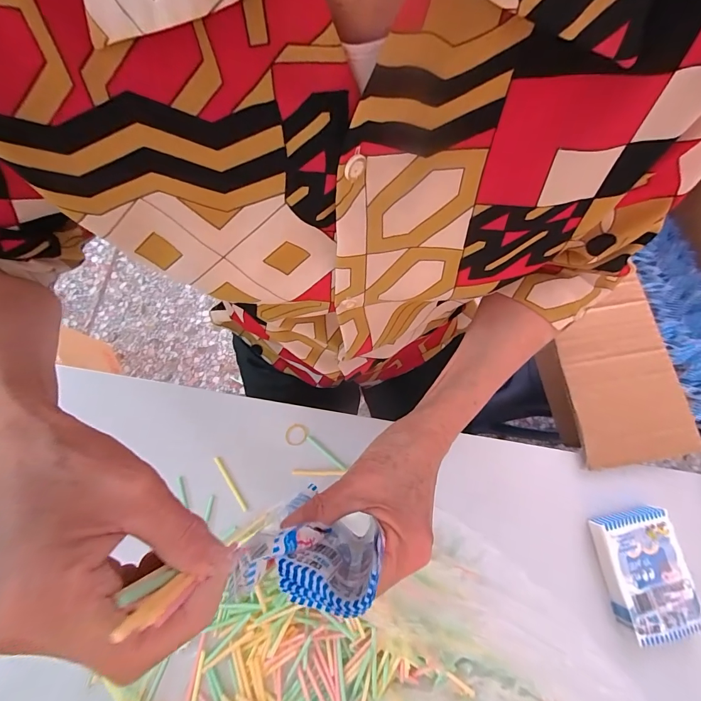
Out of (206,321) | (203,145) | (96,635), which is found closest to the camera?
(96,635)

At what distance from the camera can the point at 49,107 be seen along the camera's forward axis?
0.525 ft

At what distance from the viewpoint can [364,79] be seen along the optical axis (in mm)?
161

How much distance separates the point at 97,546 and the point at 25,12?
207mm

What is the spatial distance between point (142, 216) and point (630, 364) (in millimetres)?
476

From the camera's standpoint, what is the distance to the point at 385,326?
0.961ft

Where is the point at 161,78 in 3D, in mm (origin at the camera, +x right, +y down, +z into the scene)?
(-85, -123, 161)

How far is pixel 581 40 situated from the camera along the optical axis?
0.444ft

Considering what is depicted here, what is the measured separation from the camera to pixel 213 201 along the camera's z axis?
205 millimetres

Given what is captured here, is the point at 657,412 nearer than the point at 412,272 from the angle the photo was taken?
No

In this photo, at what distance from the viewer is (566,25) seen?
0.430 feet

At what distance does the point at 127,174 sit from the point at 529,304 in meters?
0.28

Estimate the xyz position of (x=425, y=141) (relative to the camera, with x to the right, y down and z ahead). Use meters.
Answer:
(0.038, -0.105, 0.179)

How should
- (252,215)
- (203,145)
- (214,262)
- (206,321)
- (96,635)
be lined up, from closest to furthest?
(96,635) < (203,145) < (252,215) < (214,262) < (206,321)

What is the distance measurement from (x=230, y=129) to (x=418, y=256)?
0.13 m

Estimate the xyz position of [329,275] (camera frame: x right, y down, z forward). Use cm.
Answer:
(-1.4, -5.1, 24.1)

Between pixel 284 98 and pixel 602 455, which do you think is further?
pixel 602 455

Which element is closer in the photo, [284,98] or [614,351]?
[284,98]

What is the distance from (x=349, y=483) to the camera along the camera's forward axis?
0.23m

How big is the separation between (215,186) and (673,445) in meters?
0.47

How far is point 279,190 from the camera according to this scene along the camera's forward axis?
198mm

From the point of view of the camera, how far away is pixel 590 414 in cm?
37.1

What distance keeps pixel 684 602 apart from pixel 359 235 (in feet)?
1.43
